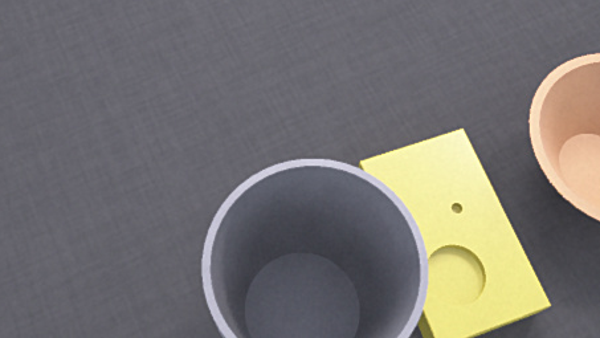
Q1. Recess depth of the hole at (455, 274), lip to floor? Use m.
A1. 0.005m

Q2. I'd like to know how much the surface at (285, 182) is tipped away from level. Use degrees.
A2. 89°

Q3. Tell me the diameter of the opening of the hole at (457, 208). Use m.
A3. 0.006m

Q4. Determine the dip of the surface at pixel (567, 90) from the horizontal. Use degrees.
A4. 58°

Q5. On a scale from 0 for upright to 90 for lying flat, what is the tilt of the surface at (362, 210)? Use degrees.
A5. 3°

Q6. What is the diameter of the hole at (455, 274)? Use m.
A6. 0.030m

